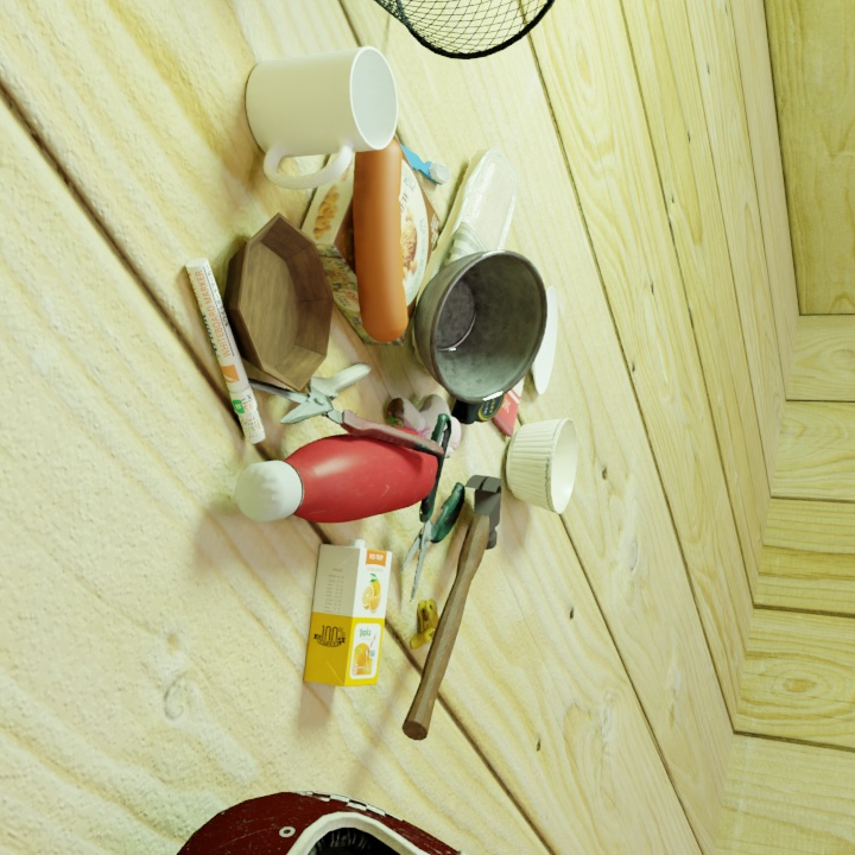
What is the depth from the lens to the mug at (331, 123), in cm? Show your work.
Opposite edges: (246, 116), (398, 116)
Real span across the line of sight ≈ 11.4 cm
Apparent span = 398 - 246 = 152 px
Focal length ≈ 1090 px
Distance = focal length × real span / apparent span = 1090 × 11.4 / 152 = 81.8 cm
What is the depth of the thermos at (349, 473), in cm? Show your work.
Opposite edges: (233, 491), (440, 468)
Real span across the line of sight ≈ 16.9 cm
Apparent span = √((440 - 233)² + (491 - 468)²) = 208 px
Distance = focal length × real span / apparent span = 1090 × 16.9 / 208 = 88.6 cm
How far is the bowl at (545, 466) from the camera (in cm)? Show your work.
Opposite edges: (555, 419), (555, 513)
Real span across the line of sight ≈ 11.4 cm
Apparent span = 513 - 419 = 94 px
Distance = focal length × real span / apparent span = 1090 × 11.4 / 94 = 132.2 cm
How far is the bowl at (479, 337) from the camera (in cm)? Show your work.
Opposite edges: (479, 253), (479, 404)
Real span across the line of sight ≈ 14.3 cm
Apparent span = 404 - 253 = 151 px
Distance = focal length × real span / apparent span = 1090 × 14.3 / 151 = 103.2 cm
